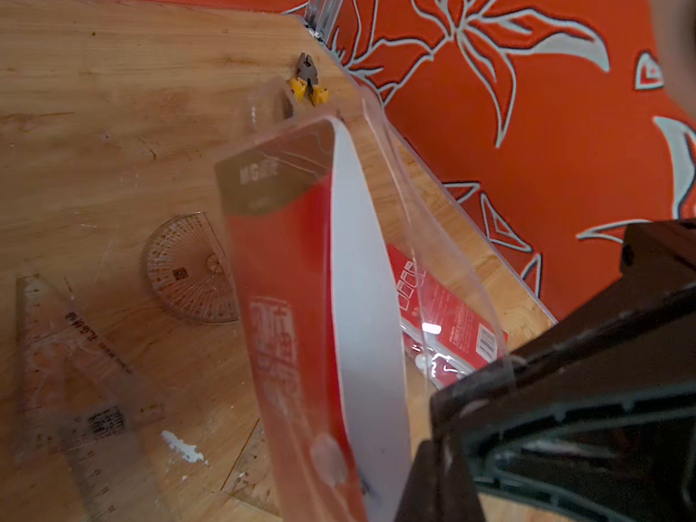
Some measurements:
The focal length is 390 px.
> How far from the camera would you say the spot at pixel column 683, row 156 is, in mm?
354 mm.
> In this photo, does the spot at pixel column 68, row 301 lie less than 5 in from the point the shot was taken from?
No.
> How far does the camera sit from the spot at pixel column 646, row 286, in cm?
9 cm.
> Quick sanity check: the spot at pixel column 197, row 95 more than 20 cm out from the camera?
Yes.
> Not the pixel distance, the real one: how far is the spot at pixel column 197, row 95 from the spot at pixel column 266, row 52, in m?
0.13 m.
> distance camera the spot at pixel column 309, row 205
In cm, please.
11 cm.
